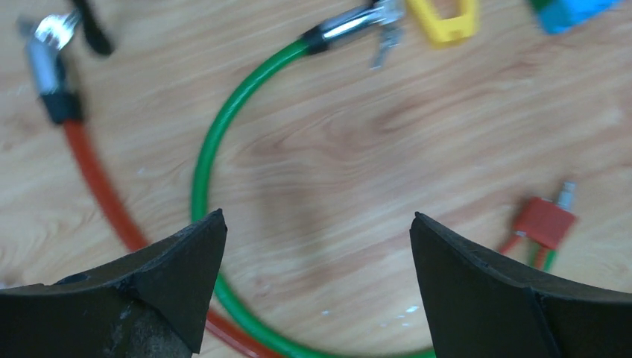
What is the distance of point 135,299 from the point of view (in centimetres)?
7.5

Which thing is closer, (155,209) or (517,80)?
(155,209)

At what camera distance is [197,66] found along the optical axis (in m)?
0.26

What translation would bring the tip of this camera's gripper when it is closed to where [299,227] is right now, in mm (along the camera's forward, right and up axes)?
(108, -17, -19)

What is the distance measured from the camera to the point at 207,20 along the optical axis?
0.864ft

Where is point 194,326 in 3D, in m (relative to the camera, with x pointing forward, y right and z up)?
(0.112, -0.045, -0.051)

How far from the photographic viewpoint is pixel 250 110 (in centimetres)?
26.1

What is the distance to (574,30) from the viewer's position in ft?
0.92

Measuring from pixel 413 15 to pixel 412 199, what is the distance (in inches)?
6.15

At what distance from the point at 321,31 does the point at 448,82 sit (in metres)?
0.11

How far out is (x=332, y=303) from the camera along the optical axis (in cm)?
25.5

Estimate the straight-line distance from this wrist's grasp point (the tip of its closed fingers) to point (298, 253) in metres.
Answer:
0.12

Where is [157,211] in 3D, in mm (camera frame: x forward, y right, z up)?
(252, -129, -23)

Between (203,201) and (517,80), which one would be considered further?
(517,80)

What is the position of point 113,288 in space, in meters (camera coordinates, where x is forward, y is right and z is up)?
(0.067, -0.044, -0.022)

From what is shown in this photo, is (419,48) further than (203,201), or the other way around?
(419,48)

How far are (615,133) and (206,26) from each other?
0.36 meters

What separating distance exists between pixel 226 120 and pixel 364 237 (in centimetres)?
14.3

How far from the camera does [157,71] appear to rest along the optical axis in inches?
10.19

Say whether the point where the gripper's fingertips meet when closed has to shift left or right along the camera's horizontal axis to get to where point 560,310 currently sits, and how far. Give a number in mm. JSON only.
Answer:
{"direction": "right", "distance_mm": 44}

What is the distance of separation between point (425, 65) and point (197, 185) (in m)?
0.21

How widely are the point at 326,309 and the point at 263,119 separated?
16.0 cm

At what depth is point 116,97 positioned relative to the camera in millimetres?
256

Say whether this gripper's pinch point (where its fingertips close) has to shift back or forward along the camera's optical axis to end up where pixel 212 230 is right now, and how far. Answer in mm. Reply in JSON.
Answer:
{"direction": "back", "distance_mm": 22}

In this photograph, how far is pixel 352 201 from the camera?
0.26 meters
